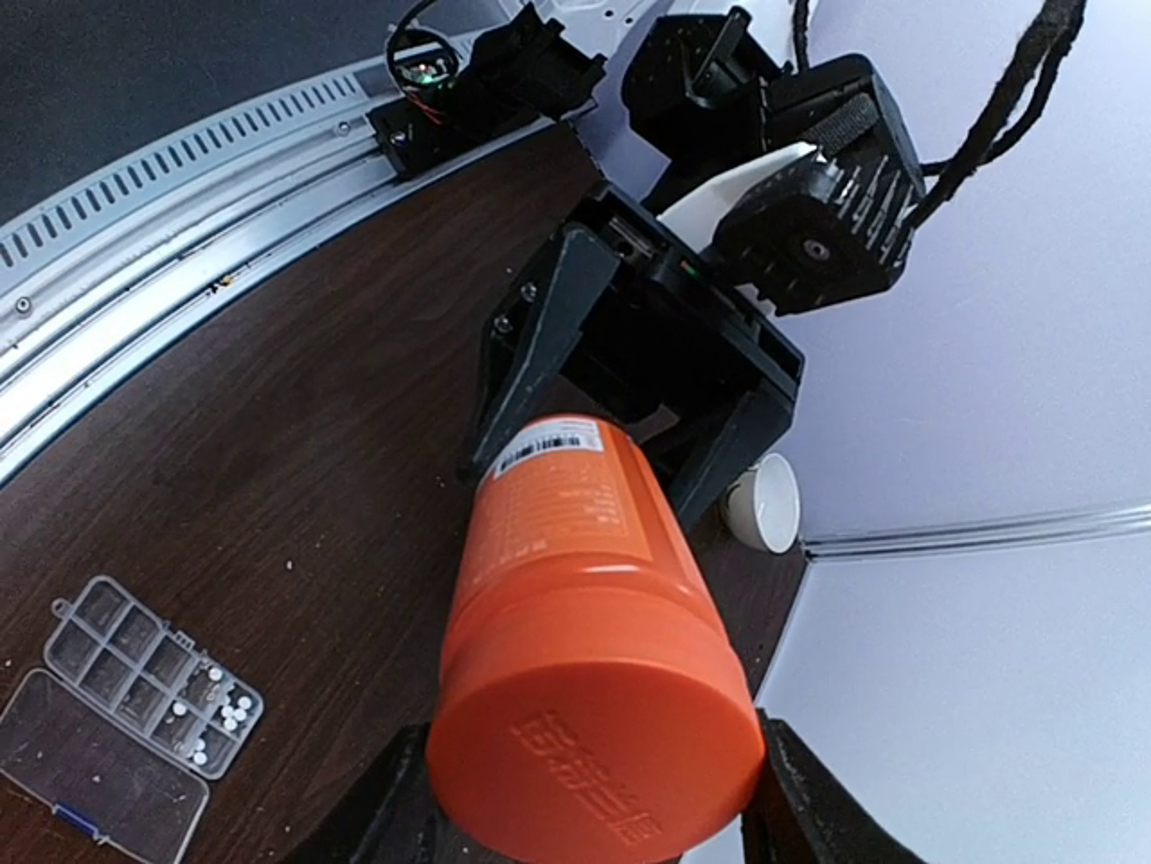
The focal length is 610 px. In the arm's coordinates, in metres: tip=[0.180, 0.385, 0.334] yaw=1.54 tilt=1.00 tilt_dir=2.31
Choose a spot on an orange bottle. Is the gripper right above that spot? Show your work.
Orange bottle: at (597, 738)
Where the gripper would land: (594, 754)
Error right in the image ≈ -0.014 m
Error up in the image ≈ 0.010 m
Image right, in the arm's axes = (cos(yaw), sin(yaw)) = (cos(1.54), sin(1.54)) = (0.031, 1.000)
Image up, in the arm's axes = (-sin(yaw), cos(yaw)) = (-1.000, 0.031)
Move = error right × image right + error up × image up = -0.014 × (0.031, 1.000) + 0.010 × (-1.000, 0.031) = (-0.010, -0.014) m
New position = tip + move = (0.180, 0.385) + (-0.010, -0.014) = (0.170, 0.371) m
Length of the move = √((-0.010)² + (-0.014)²) = 0.017 m
Lined up (within 0.02 m)? 0.017 < 0.02, so yes
